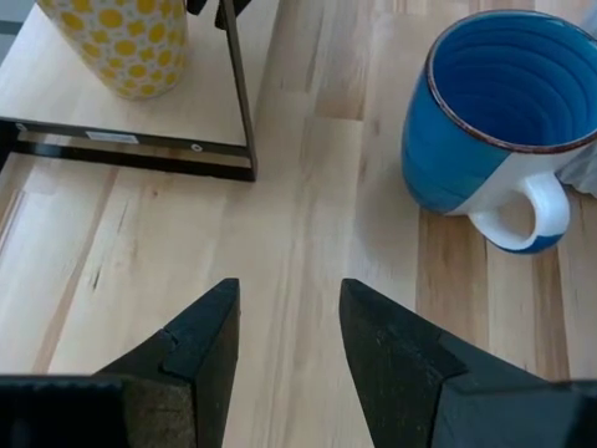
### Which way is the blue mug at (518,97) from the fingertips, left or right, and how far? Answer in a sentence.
The lateral shift required before the jaws line up with the blue mug at (518,97) is 14.1 centimeters right.

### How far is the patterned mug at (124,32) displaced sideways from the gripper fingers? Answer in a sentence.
The horizontal offset in the image from the tool tip to the patterned mug at (124,32) is 8.2 centimeters left.

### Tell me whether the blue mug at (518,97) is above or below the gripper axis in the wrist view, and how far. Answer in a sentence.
In the eye-in-hand camera, the up/down gap between the gripper's aim and the blue mug at (518,97) is 4.7 centimeters up.

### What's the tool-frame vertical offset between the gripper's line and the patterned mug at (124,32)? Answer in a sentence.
Viewed through the wrist-mounted camera, the patterned mug at (124,32) is displaced vertically from the gripper's boresight by 8.0 centimeters up.

